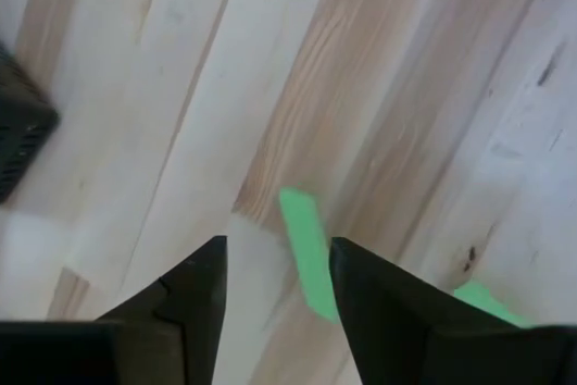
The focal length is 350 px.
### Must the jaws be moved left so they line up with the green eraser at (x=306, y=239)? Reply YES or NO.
NO

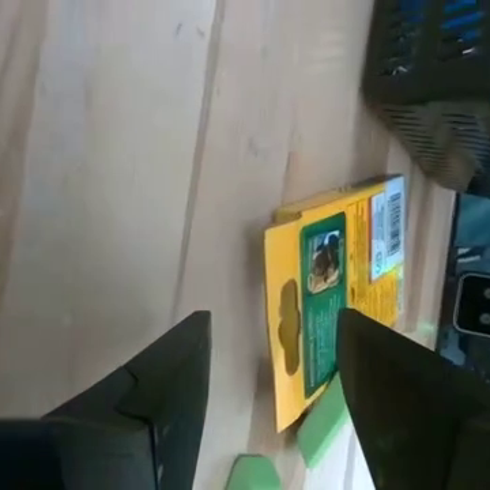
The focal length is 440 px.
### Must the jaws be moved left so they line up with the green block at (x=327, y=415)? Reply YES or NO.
NO

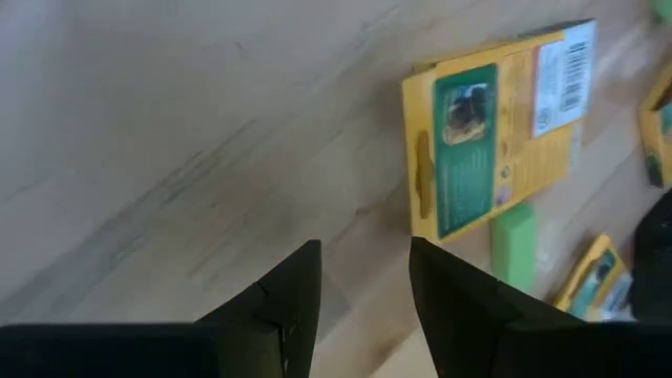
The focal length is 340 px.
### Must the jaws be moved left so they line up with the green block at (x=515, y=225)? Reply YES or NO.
NO

